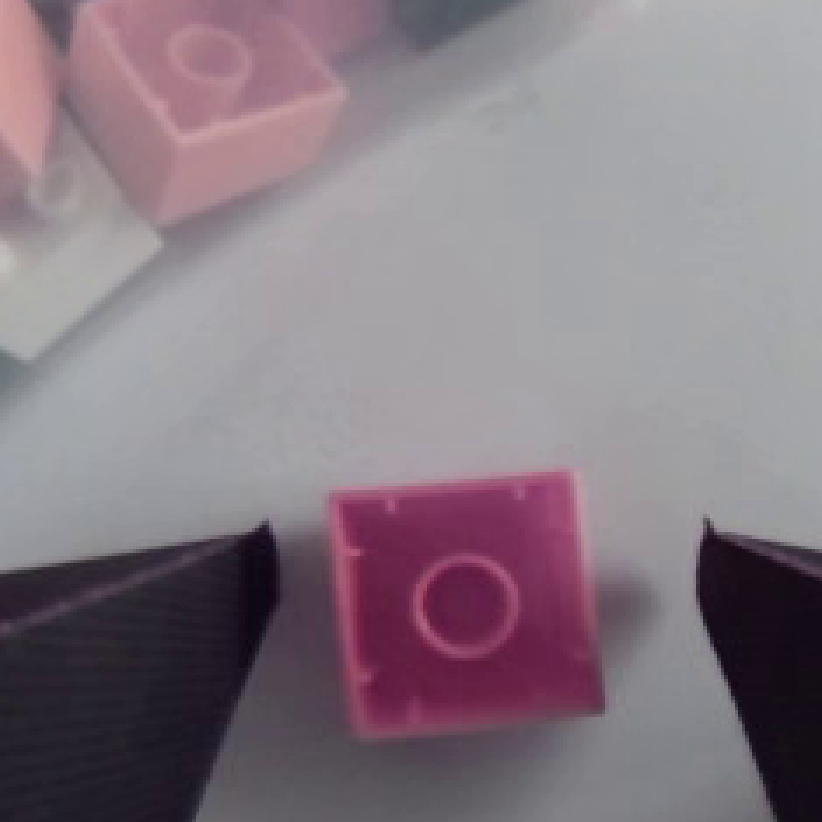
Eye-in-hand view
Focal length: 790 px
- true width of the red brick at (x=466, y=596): 3.2 cm.
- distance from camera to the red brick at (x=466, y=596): 9.6 cm.
